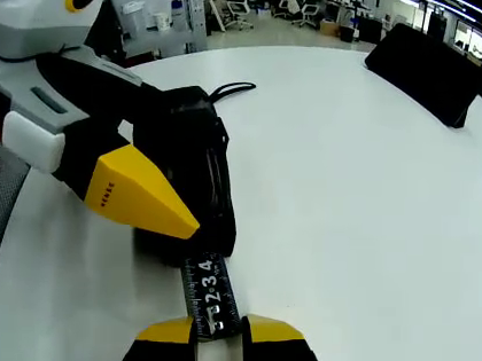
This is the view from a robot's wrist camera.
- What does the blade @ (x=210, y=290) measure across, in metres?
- About 0.025 m, judging by the image.
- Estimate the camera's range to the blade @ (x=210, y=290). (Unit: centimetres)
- 12.1 cm from the camera.
